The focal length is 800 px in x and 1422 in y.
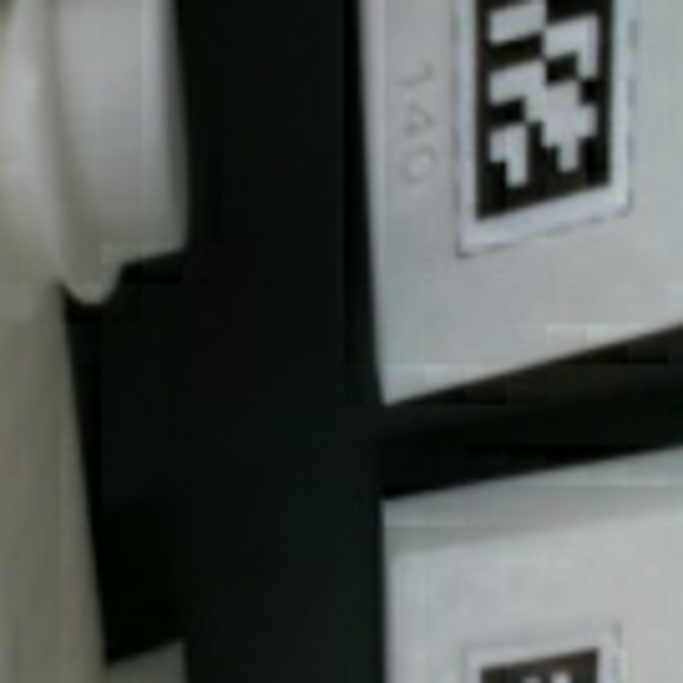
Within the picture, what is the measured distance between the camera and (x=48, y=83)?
0.288 feet

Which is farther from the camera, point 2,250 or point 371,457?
point 371,457

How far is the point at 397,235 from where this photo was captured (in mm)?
122

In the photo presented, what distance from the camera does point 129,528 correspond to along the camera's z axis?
0.140 meters

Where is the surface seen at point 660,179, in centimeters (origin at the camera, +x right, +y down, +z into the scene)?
(4.7, -1.3, 12.5)

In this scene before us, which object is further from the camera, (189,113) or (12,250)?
(189,113)

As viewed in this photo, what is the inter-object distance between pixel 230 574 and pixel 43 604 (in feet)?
0.126

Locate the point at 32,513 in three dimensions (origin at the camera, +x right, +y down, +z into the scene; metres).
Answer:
(-0.044, 0.014, 0.111)

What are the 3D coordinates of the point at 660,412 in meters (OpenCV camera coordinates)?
(0.055, 0.007, 0.145)

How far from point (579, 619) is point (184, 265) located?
0.074m

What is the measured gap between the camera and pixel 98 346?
5.24 inches

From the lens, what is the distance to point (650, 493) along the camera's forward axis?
140 mm

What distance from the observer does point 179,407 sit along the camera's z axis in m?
0.137

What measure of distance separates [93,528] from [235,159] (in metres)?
0.046

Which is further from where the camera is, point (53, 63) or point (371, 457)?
point (371, 457)

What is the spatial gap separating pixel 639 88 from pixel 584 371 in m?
0.031

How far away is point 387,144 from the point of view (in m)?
0.120

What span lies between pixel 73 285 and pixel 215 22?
0.043m

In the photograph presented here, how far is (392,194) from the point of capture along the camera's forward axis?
0.121 meters

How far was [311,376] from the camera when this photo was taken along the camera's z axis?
0.452ft

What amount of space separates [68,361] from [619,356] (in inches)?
3.72
